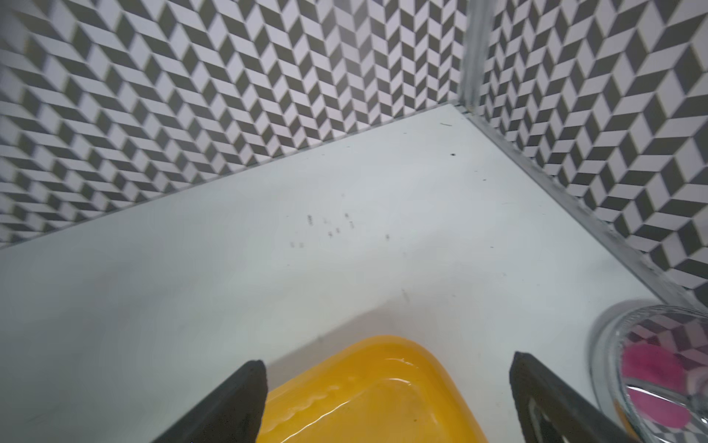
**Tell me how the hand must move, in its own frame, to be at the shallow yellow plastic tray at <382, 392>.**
1.0 centimetres right, then 13.1 centimetres down, then 7.3 centimetres forward

